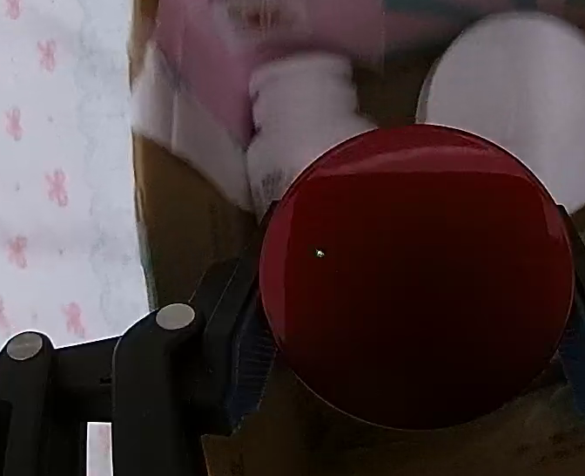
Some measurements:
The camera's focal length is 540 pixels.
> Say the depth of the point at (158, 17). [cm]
13.6
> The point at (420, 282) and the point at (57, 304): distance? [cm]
21.2
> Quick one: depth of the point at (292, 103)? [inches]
7.2
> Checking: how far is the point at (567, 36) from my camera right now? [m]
0.151
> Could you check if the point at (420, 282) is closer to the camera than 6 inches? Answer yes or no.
yes
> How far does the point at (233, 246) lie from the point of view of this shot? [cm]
18.2
